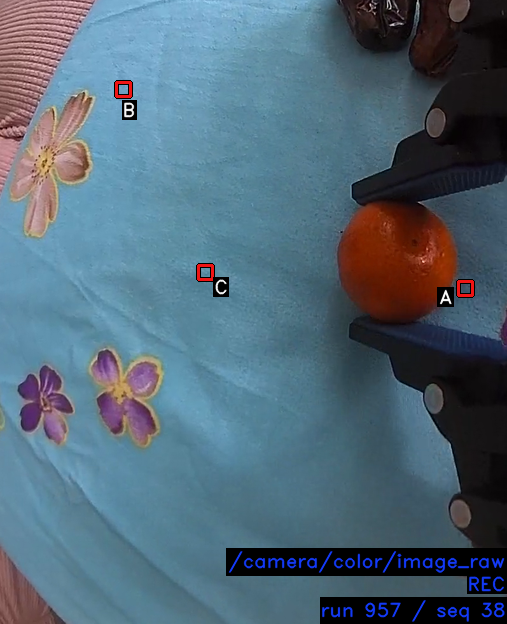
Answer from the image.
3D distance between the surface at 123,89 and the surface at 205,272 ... 11.6 cm
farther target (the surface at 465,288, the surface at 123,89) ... the surface at 123,89
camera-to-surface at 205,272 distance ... 14.6 cm
